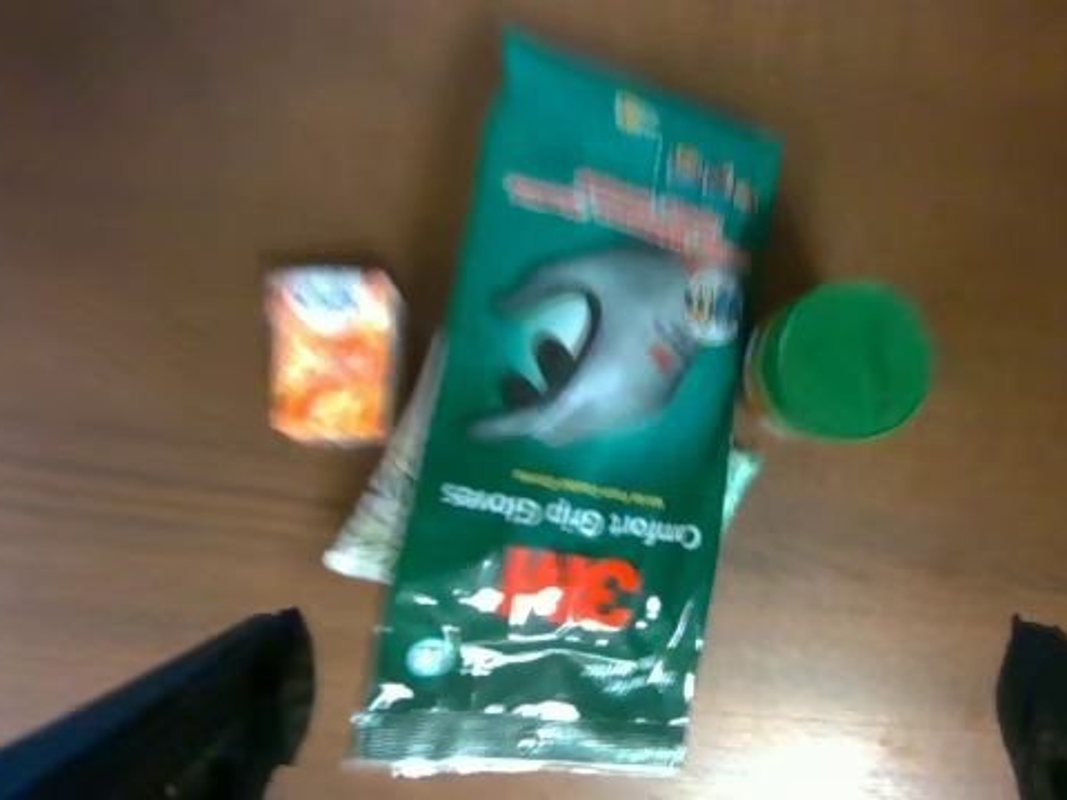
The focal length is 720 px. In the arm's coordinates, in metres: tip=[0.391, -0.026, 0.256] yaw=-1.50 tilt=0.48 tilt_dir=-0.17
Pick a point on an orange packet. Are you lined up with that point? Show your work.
Orange packet: at (330, 303)
Going straight down, the gripper lands at: (581, 498)
Error right in the picture ≈ -0.111 m
Error up in the picture ≈ 0.084 m
Picture right, in the arm's axes = (cos(yaw), sin(yaw)) = (cos(-1.50), sin(-1.50)) = (0.071, -0.997)
Picture up, in the arm's axes = (-sin(yaw), cos(yaw)) = (0.997, 0.071)
Move = error right × picture right + error up × picture up = -0.111 × (0.071, -0.997) + 0.084 × (0.997, 0.071) = (0.076, 0.117) m
Goal = tip + move = (0.391, -0.026) + (0.076, 0.117) = (0.467, 0.091) m
Length of the move = √(0.076² + 0.117²) = 0.140 m
Lined up (within 0.02 m)? 0.140 ≥ 0.02, so no
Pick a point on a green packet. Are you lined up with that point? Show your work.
Green packet: at (552, 581)
Going straight down, the gripper lands at: (581, 498)
Error right in the picture ≈ -0.011 m
Error up in the picture ≈ -0.033 m
Picture right, in the arm's axes = (cos(yaw), sin(yaw)) = (cos(-1.50), sin(-1.50)) = (0.071, -0.997)
Picture up, in the arm's axes = (-sin(yaw), cos(yaw)) = (0.997, 0.071)
Move = error right × picture right + error up × picture up = -0.011 × (0.071, -0.997) + (-0.033) × (0.997, 0.071) = (-0.034, 0.009) m
Goal = tip + move = (0.391, -0.026) + (-0.034, 0.009) = (0.357, -0.017) m
Length of the move = √((-0.034)² + 0.009²) = 0.035 m
Lined up (within 0.02 m)? 0.035 ≥ 0.02, so no
